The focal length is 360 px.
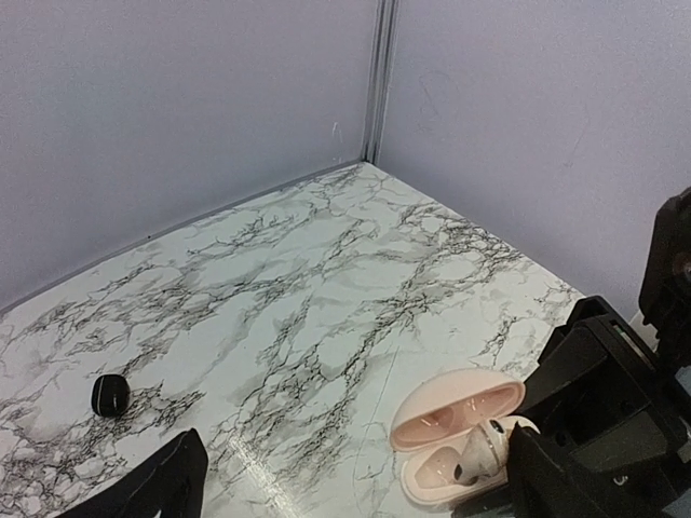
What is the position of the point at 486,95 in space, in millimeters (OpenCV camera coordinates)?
(250, -318, 597)

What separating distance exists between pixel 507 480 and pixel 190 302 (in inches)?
18.41

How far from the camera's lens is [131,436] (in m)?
0.319

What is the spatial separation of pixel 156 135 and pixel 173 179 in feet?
0.296

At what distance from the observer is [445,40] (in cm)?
60.2

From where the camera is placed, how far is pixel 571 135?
50.9 centimetres

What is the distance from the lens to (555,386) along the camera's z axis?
11.6 centimetres

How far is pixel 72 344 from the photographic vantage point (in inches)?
15.41

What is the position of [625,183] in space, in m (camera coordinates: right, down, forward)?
(0.444, -0.134, 0.467)

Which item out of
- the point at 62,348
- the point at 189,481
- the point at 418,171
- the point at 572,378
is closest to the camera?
the point at 189,481

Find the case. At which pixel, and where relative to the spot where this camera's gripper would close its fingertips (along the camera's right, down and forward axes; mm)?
[437, 475], offset (26, 13, 8)

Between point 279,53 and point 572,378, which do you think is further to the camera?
point 279,53

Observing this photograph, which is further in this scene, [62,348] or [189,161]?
[189,161]

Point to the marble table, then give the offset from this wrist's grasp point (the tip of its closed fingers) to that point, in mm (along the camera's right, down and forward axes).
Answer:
(324, 281), offset (-41, -32, 434)

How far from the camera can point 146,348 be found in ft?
1.338

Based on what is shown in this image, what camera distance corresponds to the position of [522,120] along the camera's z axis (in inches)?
22.34

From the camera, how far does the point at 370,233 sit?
24.54 inches

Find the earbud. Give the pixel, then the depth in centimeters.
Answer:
(482, 451), 9.6 centimeters

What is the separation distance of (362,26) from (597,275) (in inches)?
26.64

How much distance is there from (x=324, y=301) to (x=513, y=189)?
423 millimetres
